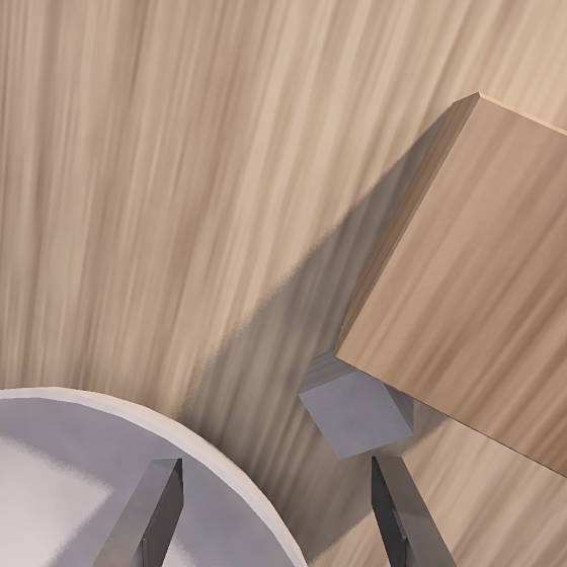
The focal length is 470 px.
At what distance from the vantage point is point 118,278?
164 millimetres

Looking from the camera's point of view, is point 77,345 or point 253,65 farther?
point 77,345

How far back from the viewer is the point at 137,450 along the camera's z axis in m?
0.182

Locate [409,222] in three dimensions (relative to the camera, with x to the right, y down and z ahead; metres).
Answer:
(0.022, -0.011, 0.082)

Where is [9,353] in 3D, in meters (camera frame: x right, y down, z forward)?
(-0.109, 0.028, 0.189)

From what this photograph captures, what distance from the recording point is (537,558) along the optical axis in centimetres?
15.8

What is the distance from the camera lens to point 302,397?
13.3 cm

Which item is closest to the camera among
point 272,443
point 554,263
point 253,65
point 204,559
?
point 554,263

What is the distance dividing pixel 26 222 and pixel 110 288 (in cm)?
3.8

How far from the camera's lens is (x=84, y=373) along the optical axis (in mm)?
182

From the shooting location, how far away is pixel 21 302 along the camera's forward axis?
0.179 meters

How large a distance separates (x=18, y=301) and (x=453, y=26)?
0.170m

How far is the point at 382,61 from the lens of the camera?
12.2 centimetres

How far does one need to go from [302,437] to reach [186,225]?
0.083 m

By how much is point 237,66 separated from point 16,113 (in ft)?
0.254

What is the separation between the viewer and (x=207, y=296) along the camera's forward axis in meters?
0.158

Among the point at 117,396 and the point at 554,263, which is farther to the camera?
the point at 117,396
